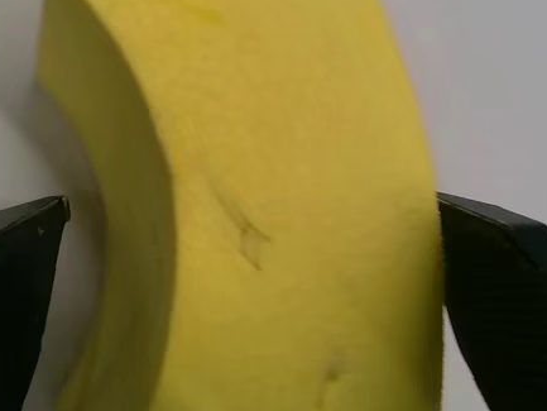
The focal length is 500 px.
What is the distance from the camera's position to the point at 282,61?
0.071m

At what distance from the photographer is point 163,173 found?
0.065 meters

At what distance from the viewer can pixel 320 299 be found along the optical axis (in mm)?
69

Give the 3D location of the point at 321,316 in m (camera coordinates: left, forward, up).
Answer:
(-0.006, 0.069, -0.015)

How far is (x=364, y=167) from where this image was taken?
0.078 meters

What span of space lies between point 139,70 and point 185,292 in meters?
0.029

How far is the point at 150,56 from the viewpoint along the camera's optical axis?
63mm

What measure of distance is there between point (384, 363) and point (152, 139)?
0.148 ft

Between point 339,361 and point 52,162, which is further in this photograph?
point 52,162

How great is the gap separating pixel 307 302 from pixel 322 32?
40 mm

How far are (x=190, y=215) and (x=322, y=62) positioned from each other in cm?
3.1

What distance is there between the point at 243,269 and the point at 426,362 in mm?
36

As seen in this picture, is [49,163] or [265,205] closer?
[265,205]

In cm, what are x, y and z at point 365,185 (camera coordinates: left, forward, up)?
(-1.4, 7.7, 0.3)

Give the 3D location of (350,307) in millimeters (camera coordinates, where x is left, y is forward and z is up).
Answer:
(-10, 71, -14)

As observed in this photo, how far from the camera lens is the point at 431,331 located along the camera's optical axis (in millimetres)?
82

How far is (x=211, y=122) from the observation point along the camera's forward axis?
0.065 metres

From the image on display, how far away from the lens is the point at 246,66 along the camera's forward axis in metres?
0.068

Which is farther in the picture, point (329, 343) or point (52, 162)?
point (52, 162)

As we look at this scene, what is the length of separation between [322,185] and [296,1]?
0.028 meters

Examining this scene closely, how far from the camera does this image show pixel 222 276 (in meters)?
0.063
